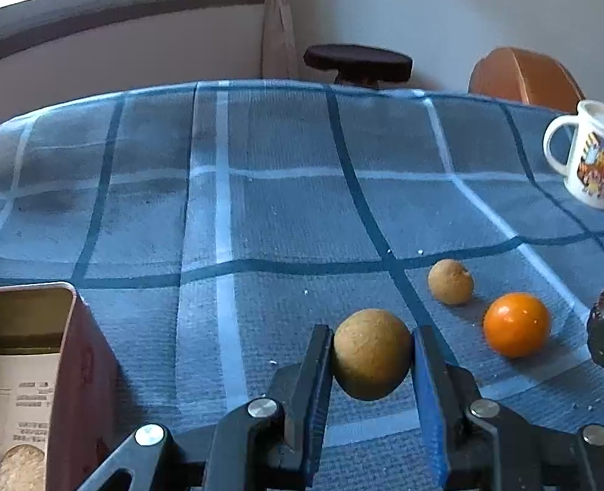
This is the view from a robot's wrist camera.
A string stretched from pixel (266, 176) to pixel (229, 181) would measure 3.0 cm.
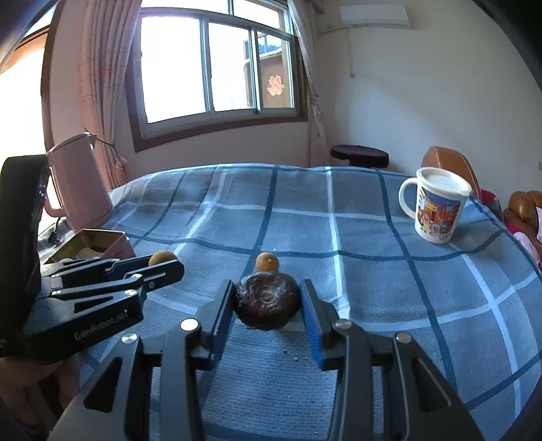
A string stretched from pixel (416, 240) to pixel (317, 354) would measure 28.3 cm.
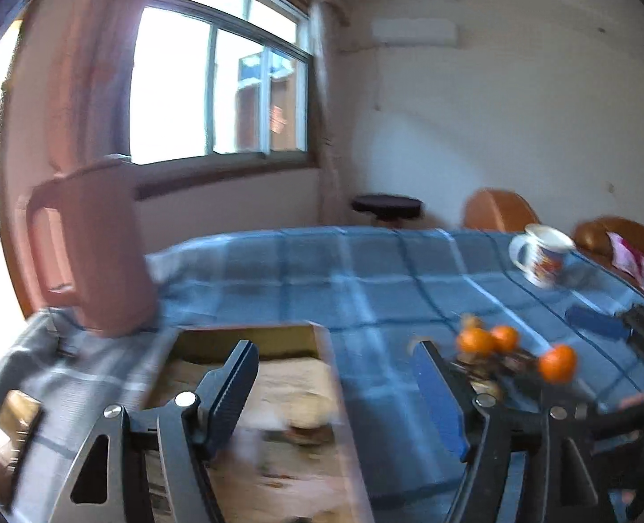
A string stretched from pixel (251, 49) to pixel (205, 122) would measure 72.6 cm.
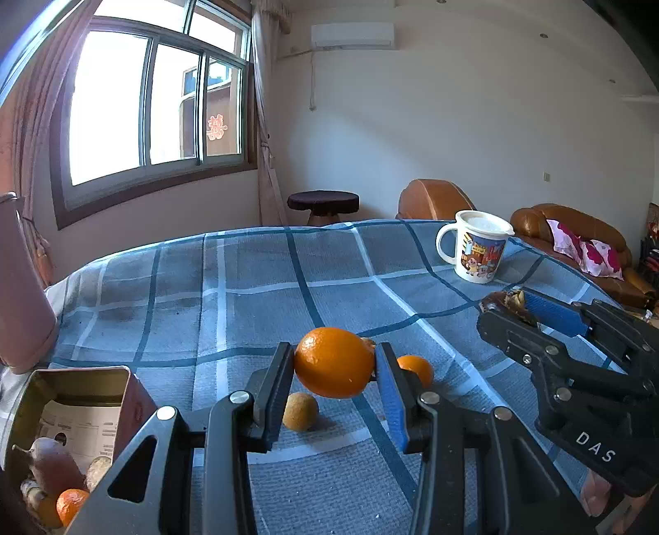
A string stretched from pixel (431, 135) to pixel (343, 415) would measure 251.5 cm.
